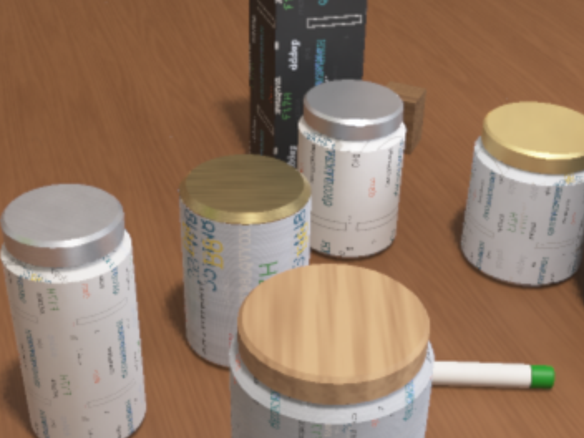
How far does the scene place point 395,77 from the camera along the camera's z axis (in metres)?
0.961

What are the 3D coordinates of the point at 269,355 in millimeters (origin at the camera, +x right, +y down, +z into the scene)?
(-9, 54, 391)

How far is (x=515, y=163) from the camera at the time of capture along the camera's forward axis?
0.626 meters

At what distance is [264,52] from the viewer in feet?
2.369

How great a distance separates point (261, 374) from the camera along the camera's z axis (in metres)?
0.394

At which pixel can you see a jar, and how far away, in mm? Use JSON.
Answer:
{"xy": [352, 166], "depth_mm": 649}

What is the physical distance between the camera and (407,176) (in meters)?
0.796

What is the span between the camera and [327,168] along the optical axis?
2.149 ft

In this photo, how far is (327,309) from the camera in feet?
1.368

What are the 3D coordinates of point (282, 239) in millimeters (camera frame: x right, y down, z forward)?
(-5, 12, 547)

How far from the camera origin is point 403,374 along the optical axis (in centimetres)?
39.1
